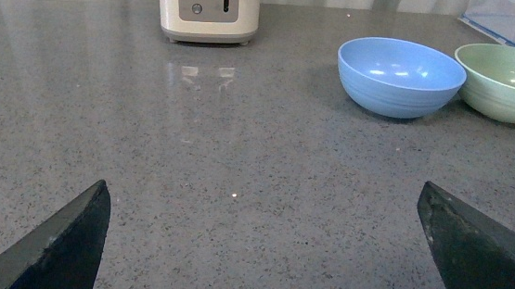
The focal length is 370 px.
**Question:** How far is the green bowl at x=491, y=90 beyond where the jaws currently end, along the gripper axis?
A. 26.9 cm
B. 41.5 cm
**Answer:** A.

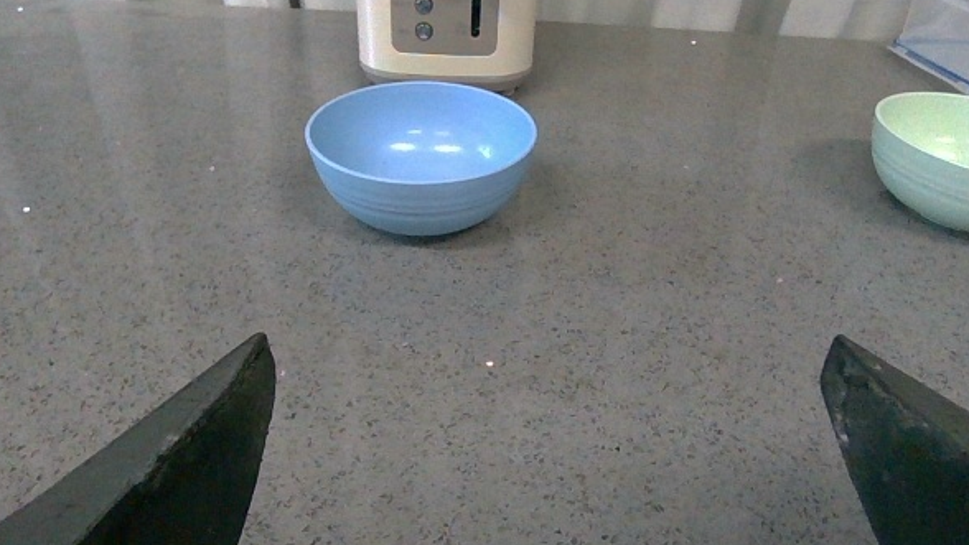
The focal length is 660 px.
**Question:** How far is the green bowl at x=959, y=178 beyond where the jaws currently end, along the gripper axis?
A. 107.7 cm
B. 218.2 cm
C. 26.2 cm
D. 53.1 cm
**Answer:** C.

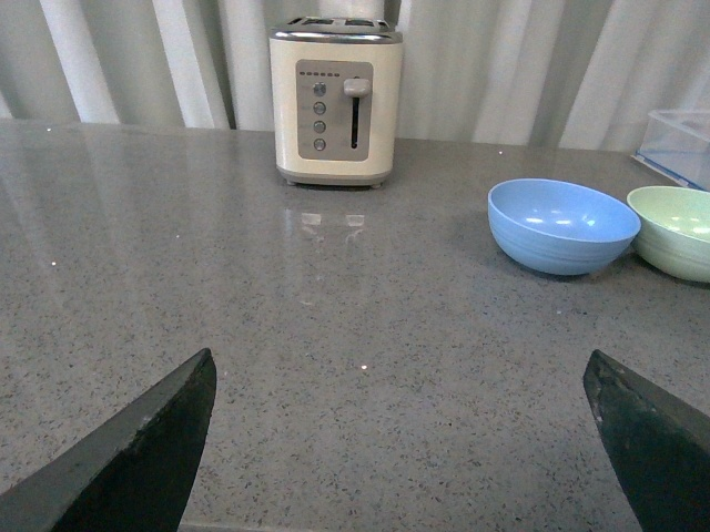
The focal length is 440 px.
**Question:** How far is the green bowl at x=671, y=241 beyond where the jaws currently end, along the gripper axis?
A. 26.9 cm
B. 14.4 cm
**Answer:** A.

